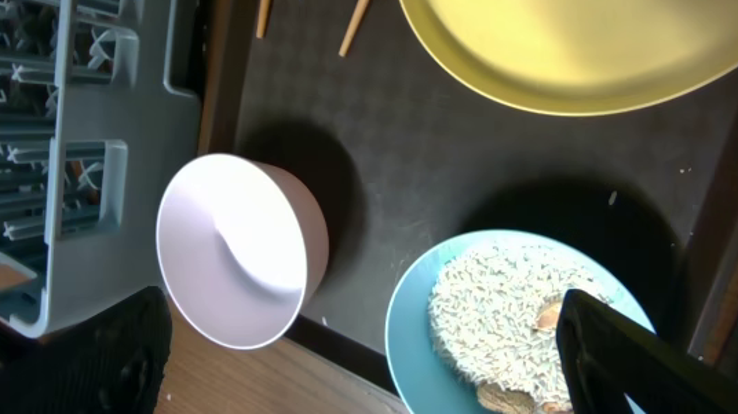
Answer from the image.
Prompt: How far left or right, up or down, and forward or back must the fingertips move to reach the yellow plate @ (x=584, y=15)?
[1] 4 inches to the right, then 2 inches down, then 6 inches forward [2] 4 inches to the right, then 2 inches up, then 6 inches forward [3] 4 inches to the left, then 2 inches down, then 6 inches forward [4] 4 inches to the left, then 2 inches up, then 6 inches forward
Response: 2

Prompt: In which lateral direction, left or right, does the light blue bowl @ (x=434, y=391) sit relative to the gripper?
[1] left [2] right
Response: 2

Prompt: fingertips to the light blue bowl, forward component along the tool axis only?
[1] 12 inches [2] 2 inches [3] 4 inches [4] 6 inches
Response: 3

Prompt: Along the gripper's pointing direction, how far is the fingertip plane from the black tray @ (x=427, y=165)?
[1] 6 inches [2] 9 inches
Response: 1

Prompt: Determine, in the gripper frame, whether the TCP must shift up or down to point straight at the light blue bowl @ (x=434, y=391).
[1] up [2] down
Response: 2

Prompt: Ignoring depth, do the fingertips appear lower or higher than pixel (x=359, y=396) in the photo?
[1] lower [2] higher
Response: 2

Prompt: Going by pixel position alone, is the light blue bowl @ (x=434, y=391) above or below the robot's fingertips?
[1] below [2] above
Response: 1

